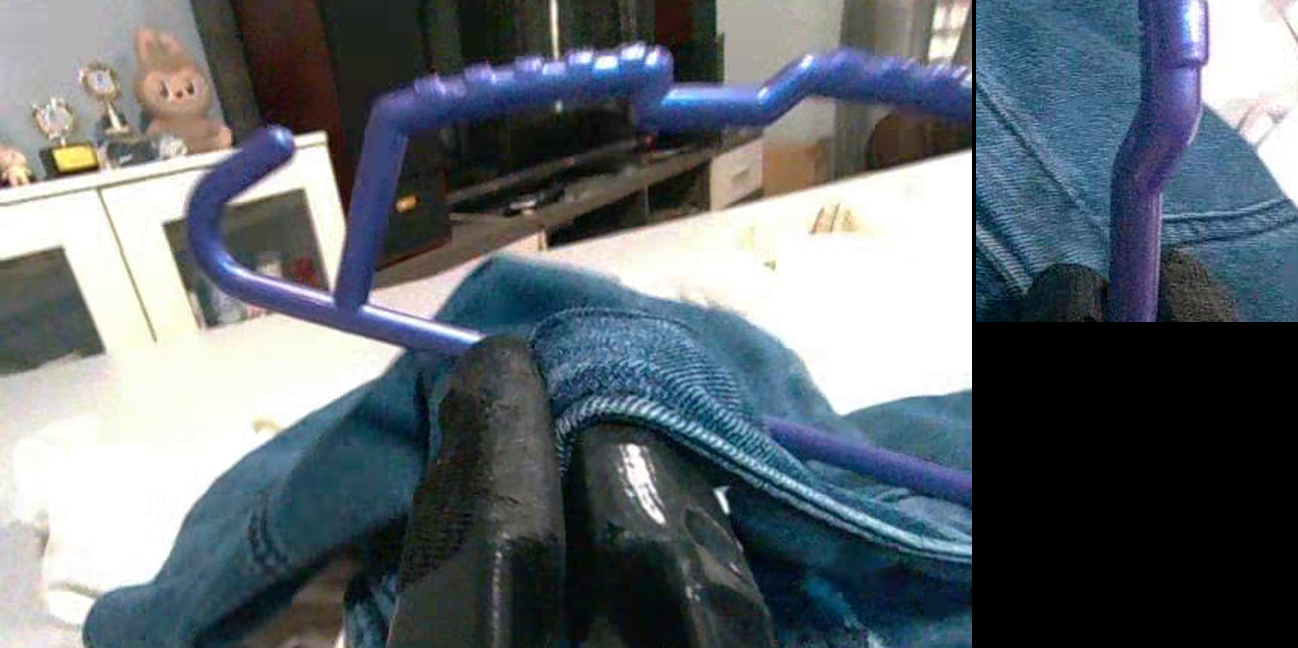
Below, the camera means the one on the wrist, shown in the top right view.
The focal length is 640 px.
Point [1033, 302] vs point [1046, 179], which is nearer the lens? Point [1033, 302]
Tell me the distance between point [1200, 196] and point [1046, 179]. 39 millimeters
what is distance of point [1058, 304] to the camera 71 millimeters
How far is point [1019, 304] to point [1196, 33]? 59 millimeters
